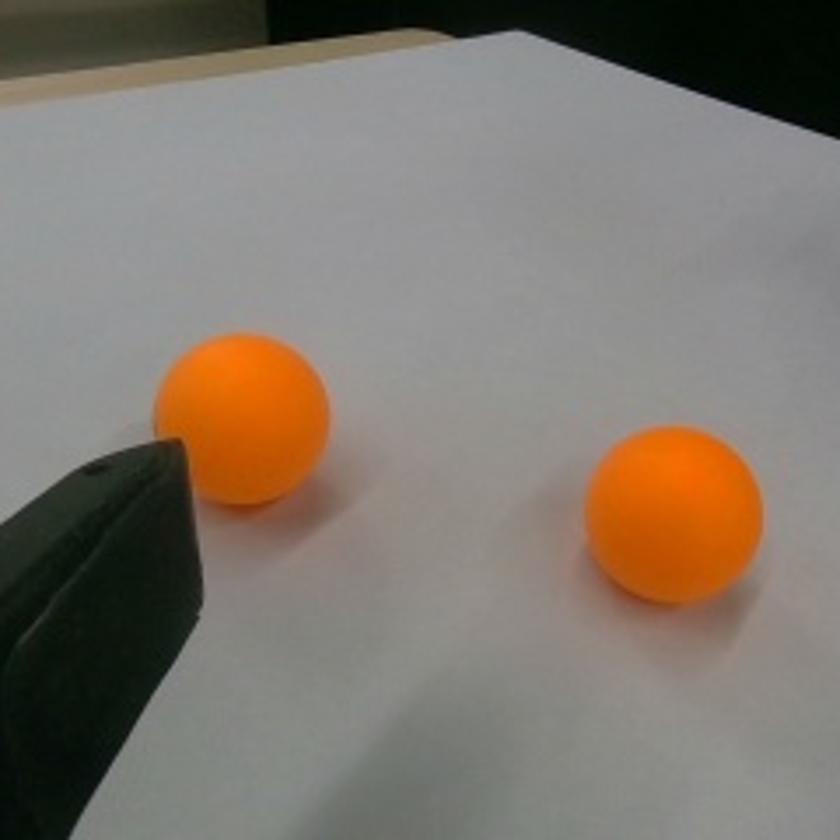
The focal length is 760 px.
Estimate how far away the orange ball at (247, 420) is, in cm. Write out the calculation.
Physical size ≈ 3.7 cm
Endpoints: (198, 349), (292, 484)
Apparent size = √((292 - 198)² + (484 - 349)²) = 165 px
Depth = focal length × physical size / apparent size = 760 × 3.7 / 165 = 17.0 cm
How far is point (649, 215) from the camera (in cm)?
35.6
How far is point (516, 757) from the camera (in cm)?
14.8
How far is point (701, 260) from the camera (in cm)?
32.6
